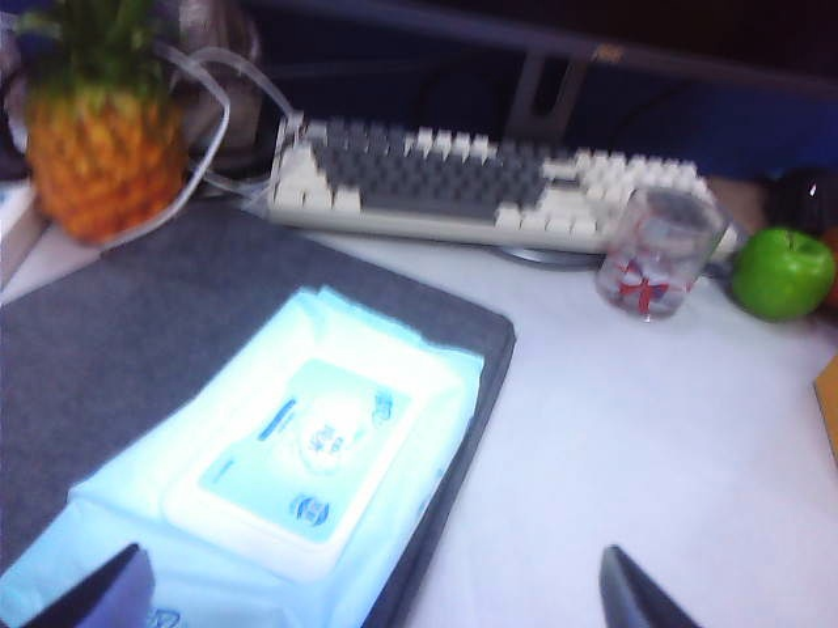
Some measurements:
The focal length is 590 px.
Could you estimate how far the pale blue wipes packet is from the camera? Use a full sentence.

The picture puts the pale blue wipes packet at a depth of 24.6 centimetres.

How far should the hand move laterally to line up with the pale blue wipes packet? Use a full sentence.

Relative to the jaws, the side-to-side position of the pale blue wipes packet is 6.4 centimetres to the left.

